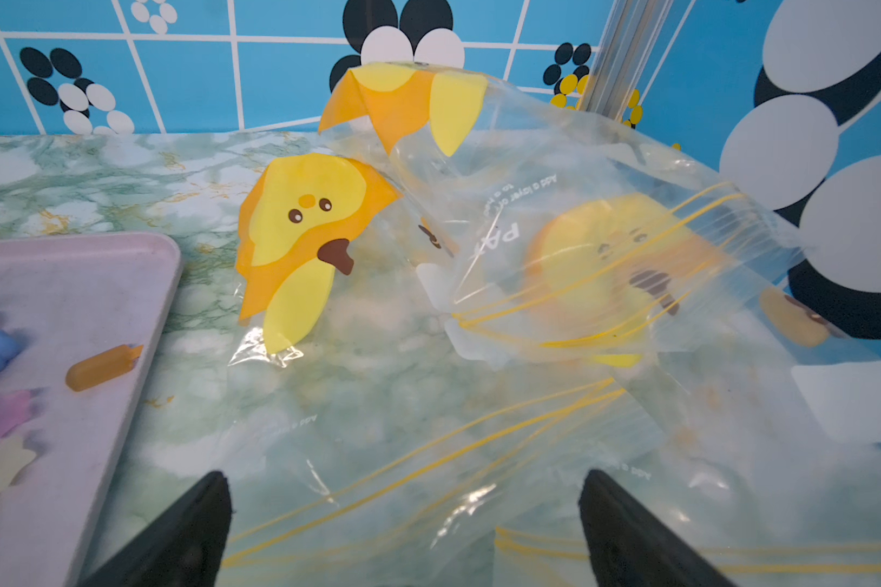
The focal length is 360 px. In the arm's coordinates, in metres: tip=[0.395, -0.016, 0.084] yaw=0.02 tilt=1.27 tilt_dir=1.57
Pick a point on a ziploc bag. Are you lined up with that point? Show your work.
Ziploc bag: pixel (401, 448)
Where the gripper would land if it went straight down: (386, 558)
Gap right in the image ≈ 0.007 m
Gap up in the image ≈ 0.041 m
Image right, in the arm's axes = (cos(yaw), sin(yaw)) = (cos(0.02), sin(0.02)) = (1.000, 0.020)
Image up, in the arm's axes = (-sin(yaw), cos(yaw)) = (-0.020, 1.000)
Move = gap right × image right + gap up × image up = 0.007 × (1.000, 0.020) + 0.041 × (-0.020, 1.000) = (0.006, 0.041) m
New position = tip + move = (0.395, -0.016) + (0.006, 0.041) = (0.401, 0.025) m
Distance to move = √(0.006² + 0.041²) = 0.041 m
Lined up (within 0.02 m)? 0.041 ≥ 0.02, so no
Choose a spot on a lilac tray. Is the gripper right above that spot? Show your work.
Lilac tray: pixel (77, 292)
Where the gripper would land if it went straight down: (386, 558)
Gap right in the image ≈ -0.188 m
Gap up in the image ≈ 0.118 m
Image right, in the arm's axes = (cos(yaw), sin(yaw)) = (cos(0.02), sin(0.02)) = (1.000, 0.020)
Image up, in the arm's axes = (-sin(yaw), cos(yaw)) = (-0.020, 1.000)
Move = gap right × image right + gap up × image up = -0.188 × (1.000, 0.020) + 0.118 × (-0.020, 1.000) = (-0.190, 0.114) m
New position = tip + move = (0.395, -0.016) + (-0.190, 0.114) = (0.205, 0.098) m
Distance to move = √((-0.190)² + 0.114²) = 0.222 m
Lined up (within 0.02 m)? 0.222 ≥ 0.02, so no
